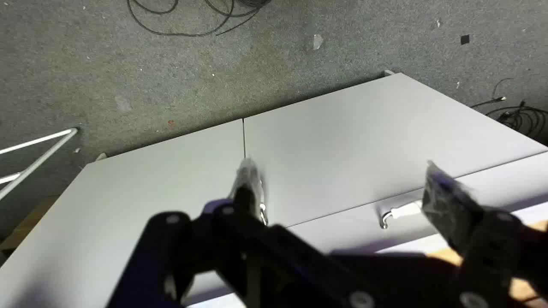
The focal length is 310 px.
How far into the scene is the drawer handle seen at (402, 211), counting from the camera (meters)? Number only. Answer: 0.543
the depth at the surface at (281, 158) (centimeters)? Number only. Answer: 79.5
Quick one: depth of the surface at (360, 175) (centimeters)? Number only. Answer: 66.1
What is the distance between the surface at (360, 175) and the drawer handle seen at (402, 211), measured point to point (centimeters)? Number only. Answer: 13.7
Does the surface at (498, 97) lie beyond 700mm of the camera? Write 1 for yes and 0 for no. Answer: 1
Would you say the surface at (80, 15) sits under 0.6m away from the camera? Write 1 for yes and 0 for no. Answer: 0
